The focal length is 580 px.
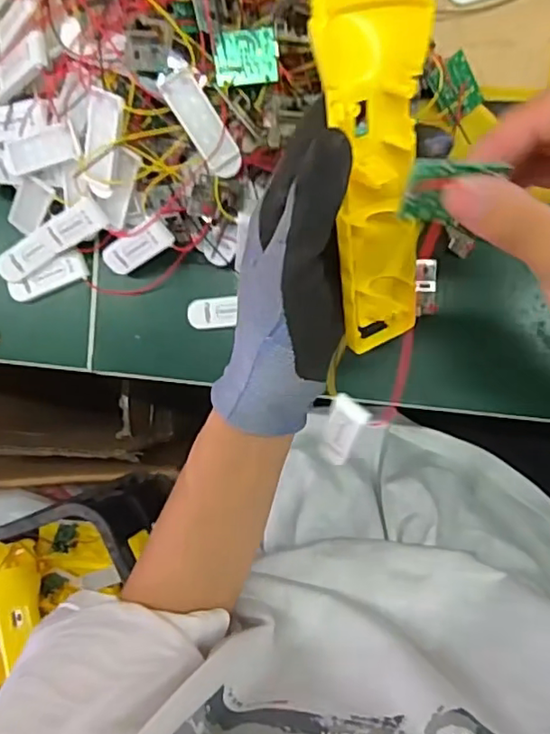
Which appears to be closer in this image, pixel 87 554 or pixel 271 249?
pixel 271 249

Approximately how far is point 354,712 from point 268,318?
0.231m

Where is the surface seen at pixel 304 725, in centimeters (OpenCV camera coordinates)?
(1.7, 20.2, 30.2)

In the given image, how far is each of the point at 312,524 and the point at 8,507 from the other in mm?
449

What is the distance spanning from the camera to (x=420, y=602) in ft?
1.309

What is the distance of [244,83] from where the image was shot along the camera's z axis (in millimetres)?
345

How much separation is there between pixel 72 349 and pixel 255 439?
185mm

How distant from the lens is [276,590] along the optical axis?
42.9cm

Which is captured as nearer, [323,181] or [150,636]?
[323,181]

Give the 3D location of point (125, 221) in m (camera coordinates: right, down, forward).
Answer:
(-0.095, -0.091, 0.391)

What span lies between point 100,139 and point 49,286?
0.121 metres

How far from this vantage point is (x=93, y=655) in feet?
1.049

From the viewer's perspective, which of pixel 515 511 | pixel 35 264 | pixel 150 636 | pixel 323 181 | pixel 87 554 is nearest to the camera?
pixel 323 181

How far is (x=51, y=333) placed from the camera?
0.434 m

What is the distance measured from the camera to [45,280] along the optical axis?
16.81 inches

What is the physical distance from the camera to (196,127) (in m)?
0.342

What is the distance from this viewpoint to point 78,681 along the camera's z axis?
0.302 meters

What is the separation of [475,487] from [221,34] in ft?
1.311

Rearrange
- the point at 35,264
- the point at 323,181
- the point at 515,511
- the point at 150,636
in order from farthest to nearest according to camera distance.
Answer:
the point at 515,511 → the point at 35,264 → the point at 150,636 → the point at 323,181

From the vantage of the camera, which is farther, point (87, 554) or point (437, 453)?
point (87, 554)

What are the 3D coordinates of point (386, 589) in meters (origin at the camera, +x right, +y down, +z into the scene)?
(0.085, 0.170, 0.415)

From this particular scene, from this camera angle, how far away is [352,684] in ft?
1.088

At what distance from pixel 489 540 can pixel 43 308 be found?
392 mm
